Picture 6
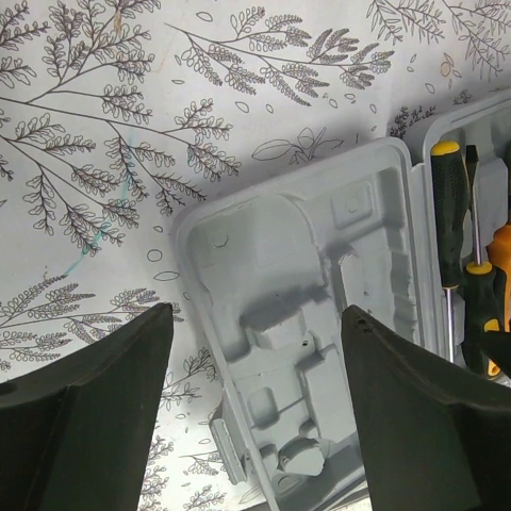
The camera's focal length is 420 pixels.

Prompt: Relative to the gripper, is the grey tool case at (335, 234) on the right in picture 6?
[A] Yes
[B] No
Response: [A]

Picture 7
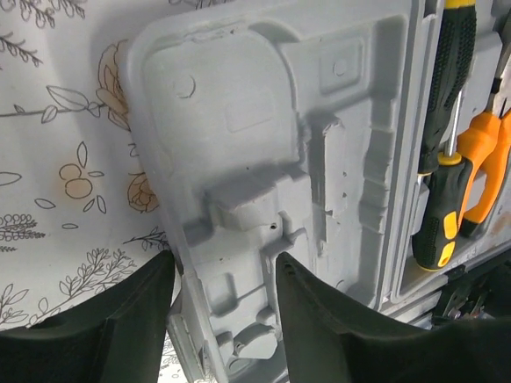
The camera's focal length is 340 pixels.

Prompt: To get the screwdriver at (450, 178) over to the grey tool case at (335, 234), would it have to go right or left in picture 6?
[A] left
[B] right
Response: [A]

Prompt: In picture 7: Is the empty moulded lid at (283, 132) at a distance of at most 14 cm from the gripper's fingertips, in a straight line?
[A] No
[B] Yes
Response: [B]

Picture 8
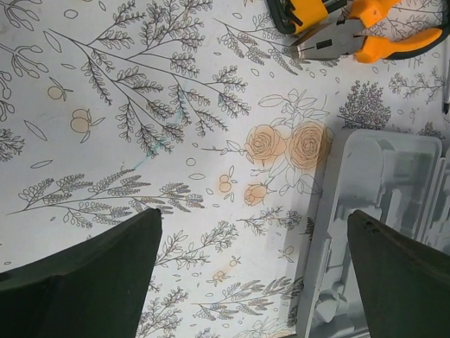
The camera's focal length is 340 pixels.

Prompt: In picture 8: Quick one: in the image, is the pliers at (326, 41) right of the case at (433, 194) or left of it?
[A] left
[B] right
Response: [A]

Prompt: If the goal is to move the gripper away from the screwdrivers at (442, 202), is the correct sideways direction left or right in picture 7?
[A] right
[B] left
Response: [B]

